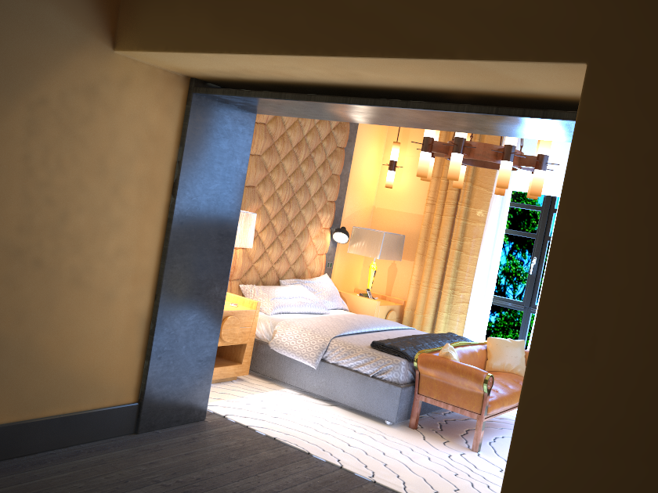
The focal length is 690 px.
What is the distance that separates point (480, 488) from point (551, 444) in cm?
223

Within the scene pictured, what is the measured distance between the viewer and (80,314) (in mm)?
3827

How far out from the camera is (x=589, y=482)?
2.22 m

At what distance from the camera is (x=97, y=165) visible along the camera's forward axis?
3.76 m

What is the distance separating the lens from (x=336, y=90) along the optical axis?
3.70 m

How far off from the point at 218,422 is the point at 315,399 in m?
1.15

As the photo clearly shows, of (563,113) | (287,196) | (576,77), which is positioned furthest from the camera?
(287,196)

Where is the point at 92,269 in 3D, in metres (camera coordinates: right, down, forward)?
(-1.30, 0.13, 3.84)

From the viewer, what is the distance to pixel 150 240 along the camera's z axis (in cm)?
414

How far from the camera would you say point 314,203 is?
7294 millimetres

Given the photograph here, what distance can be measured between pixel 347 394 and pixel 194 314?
1622 millimetres

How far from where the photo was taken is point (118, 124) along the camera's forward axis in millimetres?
3823

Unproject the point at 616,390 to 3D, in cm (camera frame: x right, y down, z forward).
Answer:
(91, 46, 219)

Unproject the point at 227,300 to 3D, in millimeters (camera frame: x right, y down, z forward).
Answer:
(-882, 474, 6035)

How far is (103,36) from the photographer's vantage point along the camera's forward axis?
3.65m

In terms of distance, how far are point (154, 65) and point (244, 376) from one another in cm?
302

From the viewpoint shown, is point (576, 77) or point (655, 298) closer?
point (655, 298)

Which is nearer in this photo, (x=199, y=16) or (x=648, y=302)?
(x=648, y=302)

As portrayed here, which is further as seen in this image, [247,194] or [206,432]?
[247,194]

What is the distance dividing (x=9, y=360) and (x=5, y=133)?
3.74 feet

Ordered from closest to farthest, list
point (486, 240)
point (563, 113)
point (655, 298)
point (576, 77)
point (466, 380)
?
point (655, 298) < point (576, 77) < point (563, 113) < point (466, 380) < point (486, 240)

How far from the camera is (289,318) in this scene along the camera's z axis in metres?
6.32

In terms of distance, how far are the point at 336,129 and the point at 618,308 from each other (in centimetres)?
541
